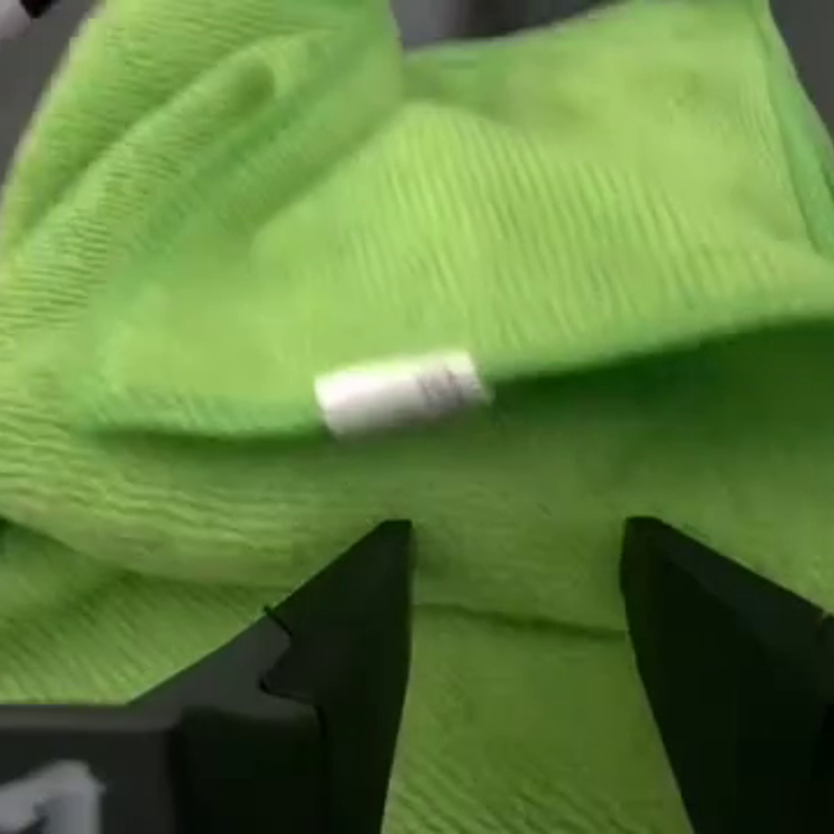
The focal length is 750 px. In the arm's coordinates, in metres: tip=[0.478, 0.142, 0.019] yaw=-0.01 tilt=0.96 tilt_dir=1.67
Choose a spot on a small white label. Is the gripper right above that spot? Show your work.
Small white label: pixel (399, 392)
Where the gripper would land: (515, 547)
Gap right in the picture ~ -0.012 m
Gap up in the picture ~ 0.011 m
Picture right, in the arm's axes = (cos(yaw), sin(yaw)) = (cos(-0.01), sin(-0.01)) = (1.000, -0.010)
Picture up, in the arm's axes = (-sin(yaw), cos(yaw)) = (0.010, 1.000)
Move = gap right * picture right + gap up * picture up = -0.012 * (1.000, -0.010) + 0.011 * (0.010, 1.000) = (-0.012, 0.011) m
Goal = tip + move = (0.478, 0.142) + (-0.012, 0.011) = (0.466, 0.153) m
Distance to move = sqrt((-0.012)**2 + 0.011**2) = 0.016 m
Lined up (within 0.02 m)? 0.016 < 0.02, so yes
